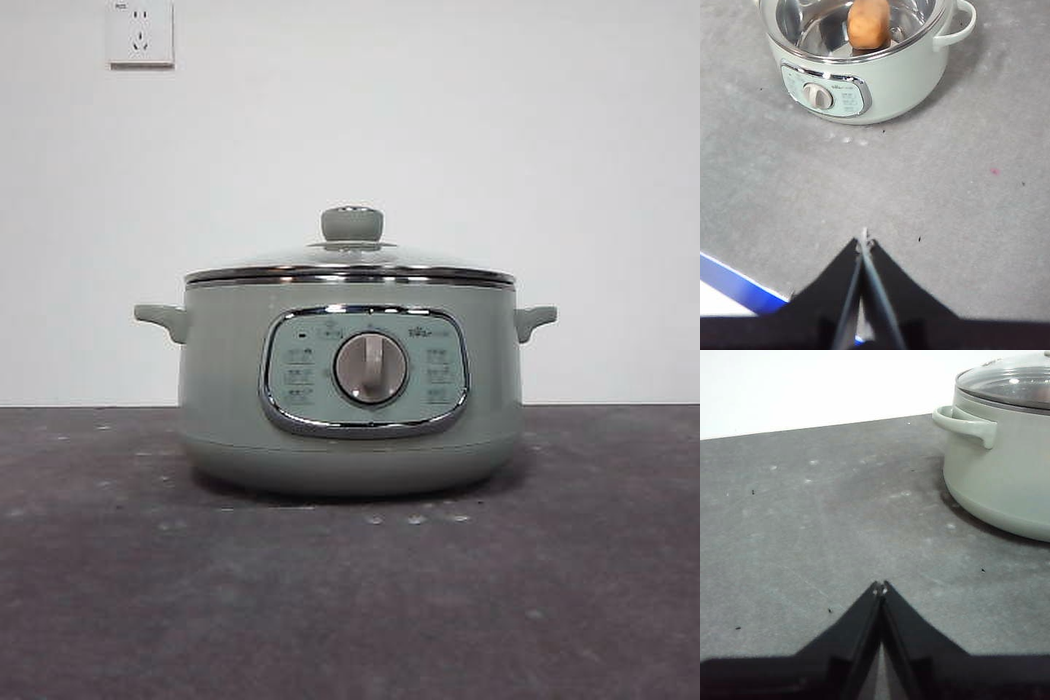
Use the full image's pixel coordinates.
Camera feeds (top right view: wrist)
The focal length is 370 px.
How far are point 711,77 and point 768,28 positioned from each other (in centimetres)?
19.5

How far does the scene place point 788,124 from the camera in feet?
1.77

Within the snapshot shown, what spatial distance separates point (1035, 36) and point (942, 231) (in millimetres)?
350

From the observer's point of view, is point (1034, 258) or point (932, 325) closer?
point (932, 325)

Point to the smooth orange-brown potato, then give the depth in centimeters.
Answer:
(870,21), 48.7 centimeters

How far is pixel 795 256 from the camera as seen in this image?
0.45 meters

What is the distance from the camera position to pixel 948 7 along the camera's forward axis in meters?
0.44

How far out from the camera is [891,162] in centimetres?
49.5

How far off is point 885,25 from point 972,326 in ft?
1.65

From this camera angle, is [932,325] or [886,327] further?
[886,327]

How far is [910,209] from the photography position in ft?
1.51

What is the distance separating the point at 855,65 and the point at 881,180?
0.15 metres

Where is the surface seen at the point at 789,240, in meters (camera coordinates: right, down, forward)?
(-0.107, 0.082, 0.456)

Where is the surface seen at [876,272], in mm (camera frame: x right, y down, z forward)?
(0, 27, 101)

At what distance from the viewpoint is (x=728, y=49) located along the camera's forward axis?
627 mm

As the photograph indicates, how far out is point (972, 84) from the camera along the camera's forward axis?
543mm

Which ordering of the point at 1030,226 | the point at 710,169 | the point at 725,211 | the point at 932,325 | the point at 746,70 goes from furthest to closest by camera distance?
the point at 746,70, the point at 710,169, the point at 725,211, the point at 1030,226, the point at 932,325

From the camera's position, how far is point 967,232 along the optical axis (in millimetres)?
440
